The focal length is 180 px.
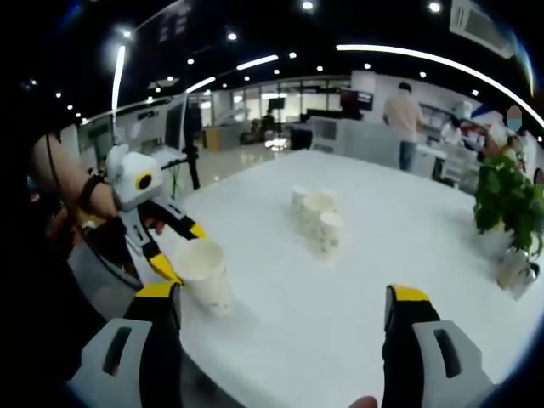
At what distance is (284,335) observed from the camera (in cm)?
21.6

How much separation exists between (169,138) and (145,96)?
598.2cm

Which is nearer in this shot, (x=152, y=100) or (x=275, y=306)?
(x=275, y=306)

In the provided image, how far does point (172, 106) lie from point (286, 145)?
176.06 inches

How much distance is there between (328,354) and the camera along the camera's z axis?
0.184m

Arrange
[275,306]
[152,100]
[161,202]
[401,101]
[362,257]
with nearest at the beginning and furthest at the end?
[161,202] < [275,306] < [362,257] < [401,101] < [152,100]

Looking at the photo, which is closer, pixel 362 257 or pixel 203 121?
pixel 362 257

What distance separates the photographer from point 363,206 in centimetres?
54.3

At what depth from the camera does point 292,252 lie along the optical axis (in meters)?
0.377

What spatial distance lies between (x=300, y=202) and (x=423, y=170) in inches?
104.59

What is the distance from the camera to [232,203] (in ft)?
1.865

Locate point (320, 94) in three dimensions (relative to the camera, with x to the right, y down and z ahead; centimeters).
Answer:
(120.6, -343.3, 465.7)

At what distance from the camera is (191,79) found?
412.9 cm

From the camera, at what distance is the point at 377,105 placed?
3.785m

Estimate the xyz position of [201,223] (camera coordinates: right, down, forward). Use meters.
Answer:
(-0.223, 0.045, 0.473)

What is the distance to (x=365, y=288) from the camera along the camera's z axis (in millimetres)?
280

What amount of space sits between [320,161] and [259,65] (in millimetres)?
5210
